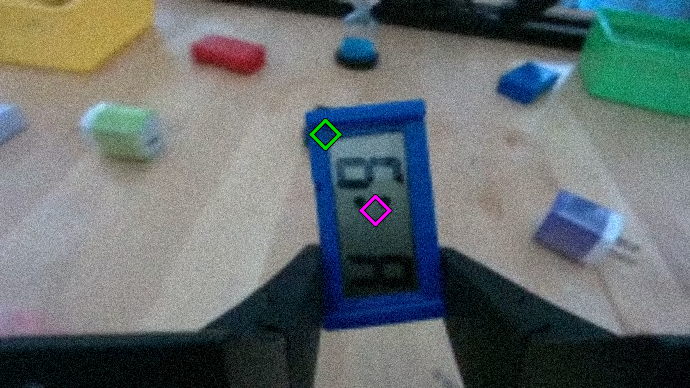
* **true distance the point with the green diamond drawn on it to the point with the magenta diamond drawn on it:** 2.6 cm.
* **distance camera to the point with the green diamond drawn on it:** 9.9 cm.
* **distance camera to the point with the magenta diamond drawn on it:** 9.9 cm.
